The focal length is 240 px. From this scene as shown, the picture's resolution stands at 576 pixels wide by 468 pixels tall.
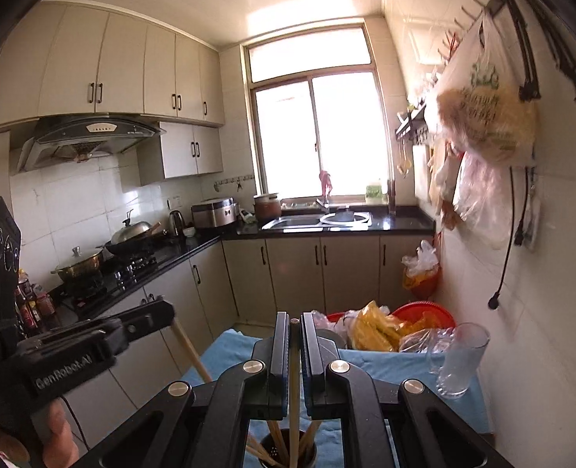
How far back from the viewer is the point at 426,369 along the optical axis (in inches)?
16.57

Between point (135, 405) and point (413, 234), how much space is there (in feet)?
5.991

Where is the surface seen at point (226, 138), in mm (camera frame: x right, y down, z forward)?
(-574, -901, 2074)

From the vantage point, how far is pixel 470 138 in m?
0.349

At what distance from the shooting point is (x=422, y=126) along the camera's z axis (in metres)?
1.133

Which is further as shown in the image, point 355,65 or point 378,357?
point 355,65

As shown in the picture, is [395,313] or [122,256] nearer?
[395,313]

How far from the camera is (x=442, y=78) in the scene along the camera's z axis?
1.147ft

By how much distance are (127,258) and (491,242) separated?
5.507 ft

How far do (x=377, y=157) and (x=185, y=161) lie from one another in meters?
1.526

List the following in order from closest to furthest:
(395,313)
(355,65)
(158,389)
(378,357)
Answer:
(378,357)
(395,313)
(158,389)
(355,65)

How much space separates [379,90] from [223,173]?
62.23 inches

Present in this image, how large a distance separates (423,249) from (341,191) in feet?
3.448

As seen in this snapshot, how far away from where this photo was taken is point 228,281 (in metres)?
1.781

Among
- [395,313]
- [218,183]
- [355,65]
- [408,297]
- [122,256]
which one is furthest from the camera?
[218,183]

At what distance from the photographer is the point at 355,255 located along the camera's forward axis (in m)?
1.426

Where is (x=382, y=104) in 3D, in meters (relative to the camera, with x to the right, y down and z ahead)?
(0.748, -1.062, 1.622)

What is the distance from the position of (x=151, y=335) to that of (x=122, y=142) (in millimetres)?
1149

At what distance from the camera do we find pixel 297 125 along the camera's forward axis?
1.961 m

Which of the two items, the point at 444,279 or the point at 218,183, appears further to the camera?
the point at 218,183

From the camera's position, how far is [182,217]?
1863mm

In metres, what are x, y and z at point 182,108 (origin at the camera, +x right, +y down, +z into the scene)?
(-0.776, -0.949, 1.485)

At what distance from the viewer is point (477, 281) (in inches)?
24.50
